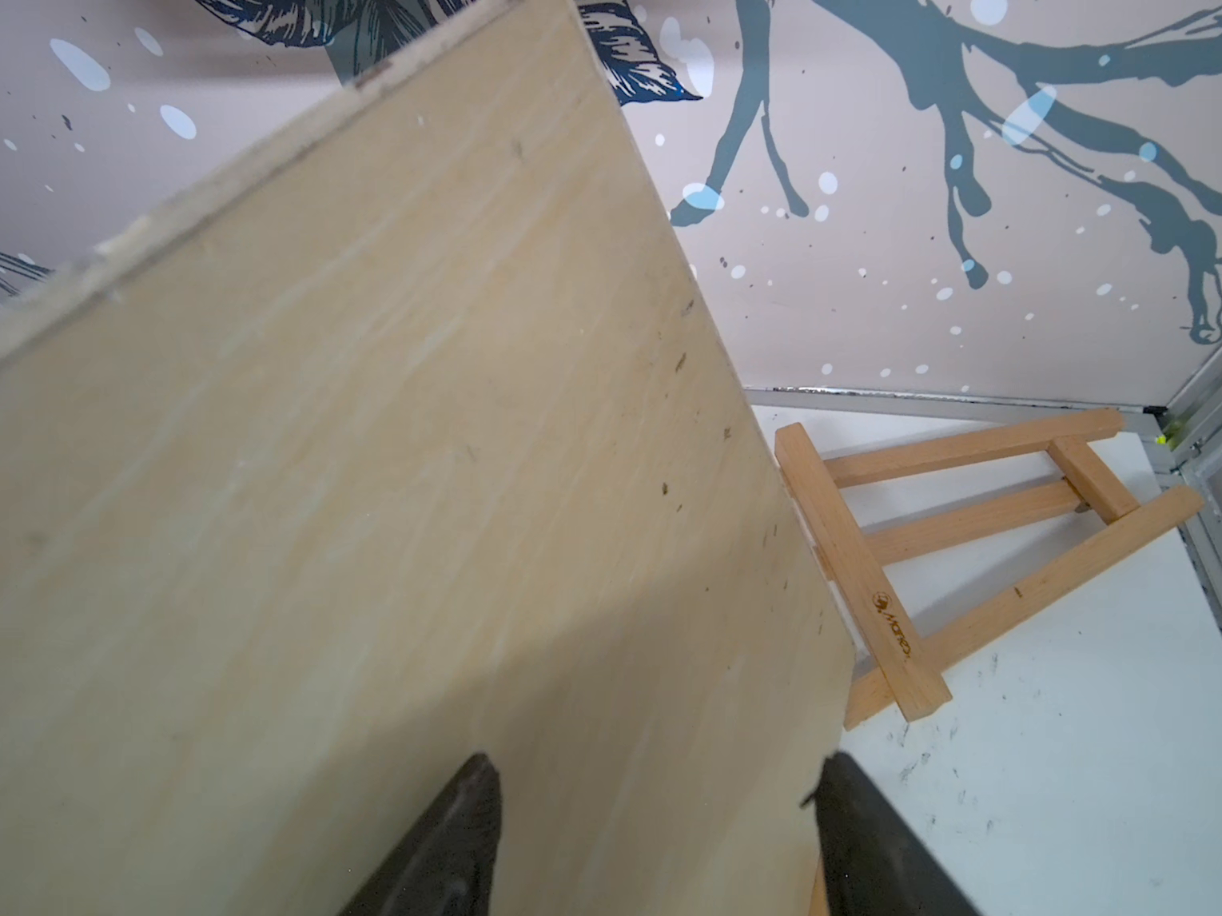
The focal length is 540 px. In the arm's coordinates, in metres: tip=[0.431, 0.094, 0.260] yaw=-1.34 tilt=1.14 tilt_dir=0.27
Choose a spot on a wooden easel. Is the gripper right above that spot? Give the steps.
Wooden easel: pixel (914, 661)
Where the gripper would land: (699, 886)
Offset right in the picture ≈ 0.122 m
Offset up in the picture ≈ 0.091 m
Picture right, in the arm's axes = (cos(yaw), sin(yaw)) = (cos(-1.34), sin(-1.34)) = (0.229, -0.973)
Picture up, in the arm's axes = (-sin(yaw), cos(yaw)) = (0.973, 0.229)
Move = offset right · picture right + offset up · picture up = 0.122 · (0.229, -0.973) + 0.091 · (0.973, 0.229) = (0.116, -0.098) m
New position = tip + move = (0.431, 0.094) + (0.116, -0.098) = (0.547, -0.004) m
Length of the move = √(0.116² + (-0.098)²) = 0.152 m
Lined up (within 0.02 m)? 0.152 ≥ 0.02, so no
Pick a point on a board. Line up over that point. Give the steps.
Board: pixel (344, 504)
Where the gripper would land: (699, 886)
Offset right in the picture ≈ -0.047 m
Offset up in the picture ≈ 0.029 m
Picture right, in the arm's axes = (cos(yaw), sin(yaw)) = (cos(-1.34), sin(-1.34)) = (0.229, -0.973)
Picture up, in the arm's axes = (-sin(yaw), cos(yaw)) = (0.973, 0.229)
Move = offset right · picture right + offset up · picture up = -0.047 · (0.229, -0.973) + 0.029 · (0.973, 0.229) = (0.017, 0.052) m
New position = tip + move = (0.431, 0.094) + (0.017, 0.052) = (0.448, 0.146) m
Length of the move = √(0.017² + 0.052²) = 0.055 m
Lined up before moving (within 0.02 m)? 0.055 ≥ 0.02, so no
